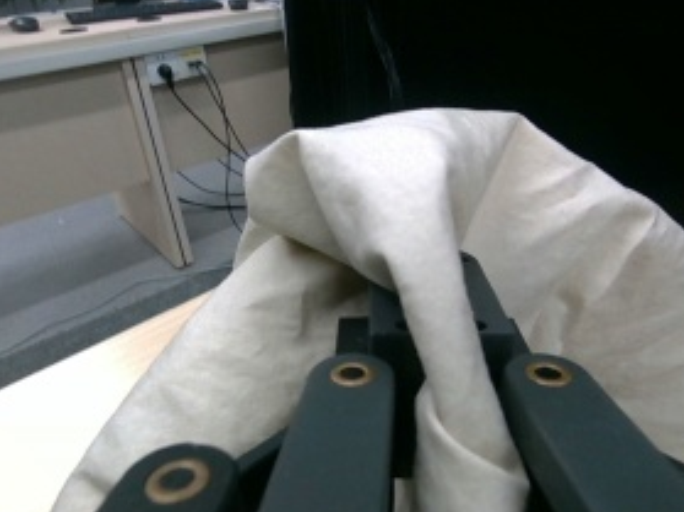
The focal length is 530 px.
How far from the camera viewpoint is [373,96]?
4.680 feet

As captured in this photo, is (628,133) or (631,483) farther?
(628,133)

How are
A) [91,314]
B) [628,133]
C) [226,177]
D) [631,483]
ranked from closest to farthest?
[631,483]
[628,133]
[91,314]
[226,177]

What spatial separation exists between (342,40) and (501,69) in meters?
0.42

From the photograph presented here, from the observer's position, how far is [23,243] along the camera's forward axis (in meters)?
2.04

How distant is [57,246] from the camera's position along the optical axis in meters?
2.02

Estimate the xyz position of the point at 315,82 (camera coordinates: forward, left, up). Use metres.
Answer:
(1.428, 0.070, 0.467)

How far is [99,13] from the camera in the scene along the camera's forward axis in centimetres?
160.4

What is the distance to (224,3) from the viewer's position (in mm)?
1703

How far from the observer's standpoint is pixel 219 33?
154.0 cm

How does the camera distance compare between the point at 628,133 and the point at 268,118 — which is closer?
the point at 628,133

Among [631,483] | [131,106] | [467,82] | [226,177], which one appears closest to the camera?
[631,483]

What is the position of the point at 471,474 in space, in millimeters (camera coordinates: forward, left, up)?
(65, -16, -27)

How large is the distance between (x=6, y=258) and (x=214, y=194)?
0.77 meters

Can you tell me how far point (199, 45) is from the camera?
1.52m

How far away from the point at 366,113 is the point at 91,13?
0.88m

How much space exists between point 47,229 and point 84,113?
87.1 centimetres

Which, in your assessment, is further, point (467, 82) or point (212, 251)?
point (212, 251)

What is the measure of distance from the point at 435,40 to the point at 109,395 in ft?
3.67

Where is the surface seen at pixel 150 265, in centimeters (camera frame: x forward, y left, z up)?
(184.7, 64.3, -3.3)

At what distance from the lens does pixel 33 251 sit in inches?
78.41

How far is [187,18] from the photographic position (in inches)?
60.37

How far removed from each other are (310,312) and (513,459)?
5.7cm
